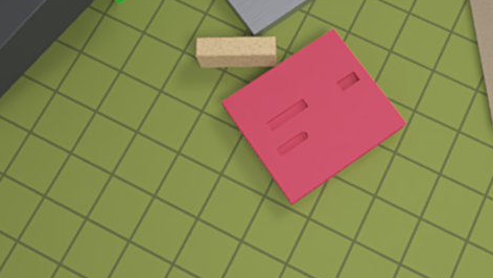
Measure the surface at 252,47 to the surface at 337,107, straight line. 6.8 cm
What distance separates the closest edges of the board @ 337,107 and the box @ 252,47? 0.4 cm
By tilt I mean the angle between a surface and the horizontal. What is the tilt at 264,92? 0 degrees
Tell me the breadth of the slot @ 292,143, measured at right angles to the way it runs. 0.6 cm
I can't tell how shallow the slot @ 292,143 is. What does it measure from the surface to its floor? 0.4 cm
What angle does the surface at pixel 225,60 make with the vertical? 1 degree
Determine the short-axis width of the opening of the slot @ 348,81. 0.7 cm
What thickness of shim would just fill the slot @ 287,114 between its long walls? 0.7 cm
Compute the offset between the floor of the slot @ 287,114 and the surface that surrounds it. 0.4 cm
